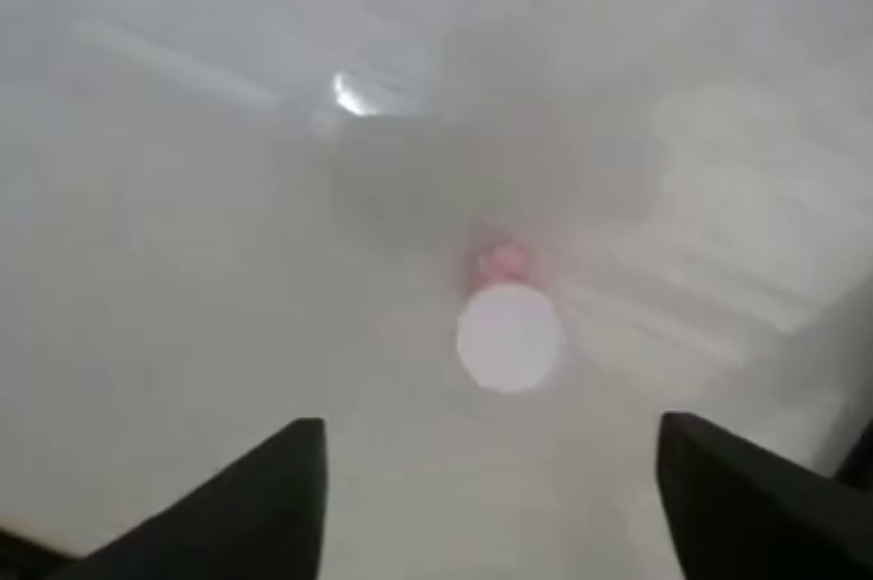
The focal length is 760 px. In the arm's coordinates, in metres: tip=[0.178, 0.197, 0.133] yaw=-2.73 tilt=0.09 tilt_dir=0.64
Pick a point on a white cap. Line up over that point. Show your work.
White cap: pixel (509, 332)
Where the gripper would land: (514, 283)
Gap right in the picture: about 0.000 m
Gap up in the picture: about -0.012 m
Picture right, in the arm's axes = (cos(yaw), sin(yaw)) = (cos(-2.73), sin(-2.73)) = (-0.916, -0.400)
Picture up, in the arm's axes = (-sin(yaw), cos(yaw)) = (0.400, -0.916)
Move = gap right * picture right + gap up * picture up = 0.000 * (-0.916, -0.400) + (-0.012) * (0.400, -0.916) = (-0.005, 0.011) m
Target = tip + move = (0.178, 0.197) + (-0.005, 0.011) = (0.173, 0.208) m
Distance to move = sqrt((-0.005)^2 + 0.011^2) = 0.012 m
Lined up before the move (within 0.02 m)? 0.012 < 0.02, so yes
